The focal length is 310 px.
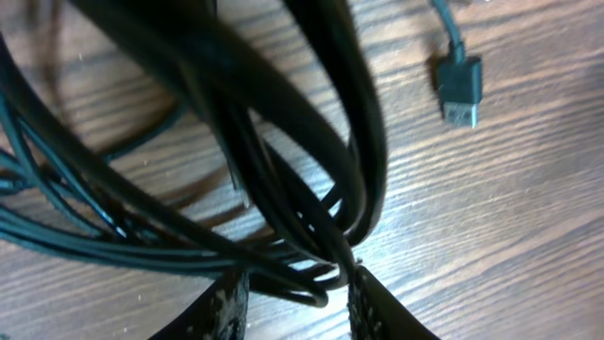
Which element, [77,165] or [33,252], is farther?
[33,252]

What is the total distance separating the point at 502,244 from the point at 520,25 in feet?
0.38

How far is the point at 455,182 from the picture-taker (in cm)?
14.9

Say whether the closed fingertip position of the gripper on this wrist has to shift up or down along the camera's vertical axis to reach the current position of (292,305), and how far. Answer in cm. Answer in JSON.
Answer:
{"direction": "down", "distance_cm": 4.1}

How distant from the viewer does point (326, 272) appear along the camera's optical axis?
0.15 m

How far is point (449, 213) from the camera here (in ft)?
0.51

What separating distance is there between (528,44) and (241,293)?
0.14 meters

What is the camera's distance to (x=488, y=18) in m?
0.12

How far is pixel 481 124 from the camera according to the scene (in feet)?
0.45

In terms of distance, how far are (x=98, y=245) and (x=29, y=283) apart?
0.04 metres

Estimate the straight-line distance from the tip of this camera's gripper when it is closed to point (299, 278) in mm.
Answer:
54

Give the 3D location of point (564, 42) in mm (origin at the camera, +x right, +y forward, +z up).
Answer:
(108, 125, 53)

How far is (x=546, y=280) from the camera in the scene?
0.19 meters

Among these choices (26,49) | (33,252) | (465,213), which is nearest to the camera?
(26,49)

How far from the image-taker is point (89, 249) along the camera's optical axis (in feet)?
0.42

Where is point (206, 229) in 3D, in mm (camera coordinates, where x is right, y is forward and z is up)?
(-42, 134, -26)

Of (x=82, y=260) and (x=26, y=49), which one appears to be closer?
(x=26, y=49)

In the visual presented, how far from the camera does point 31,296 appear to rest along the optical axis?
0.464 feet

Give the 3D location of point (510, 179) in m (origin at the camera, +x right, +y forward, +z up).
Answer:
(0.104, 0.153, -0.005)

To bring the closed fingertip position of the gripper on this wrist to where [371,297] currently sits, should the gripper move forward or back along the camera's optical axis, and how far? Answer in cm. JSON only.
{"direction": "back", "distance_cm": 2.4}

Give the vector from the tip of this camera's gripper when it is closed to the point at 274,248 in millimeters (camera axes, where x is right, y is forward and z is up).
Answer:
(-12, 49, -3)

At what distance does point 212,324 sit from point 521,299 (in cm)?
21.7

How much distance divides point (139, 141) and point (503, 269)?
0.21 meters

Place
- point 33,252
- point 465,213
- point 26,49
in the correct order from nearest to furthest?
1. point 26,49
2. point 33,252
3. point 465,213

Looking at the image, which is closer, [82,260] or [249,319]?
[82,260]

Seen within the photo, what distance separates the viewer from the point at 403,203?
150mm

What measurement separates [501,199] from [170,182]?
0.16 metres
